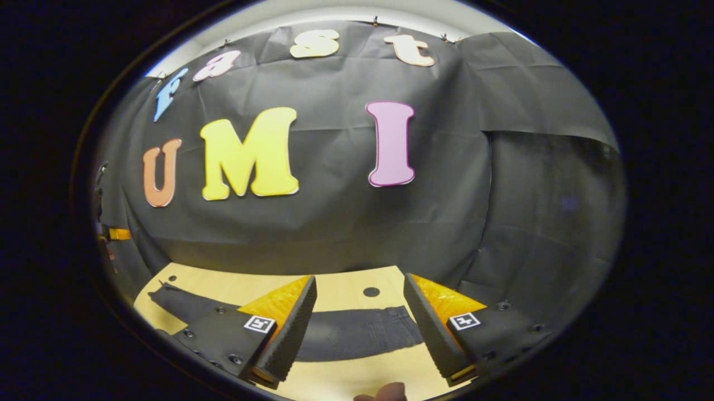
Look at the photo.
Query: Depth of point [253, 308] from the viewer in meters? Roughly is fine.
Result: ~0.08 meters.
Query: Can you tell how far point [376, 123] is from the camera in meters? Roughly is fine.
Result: ~0.51 meters.
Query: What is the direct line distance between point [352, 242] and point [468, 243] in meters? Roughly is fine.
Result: ~0.49 meters.
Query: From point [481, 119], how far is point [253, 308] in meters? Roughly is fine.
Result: ~0.96 meters.
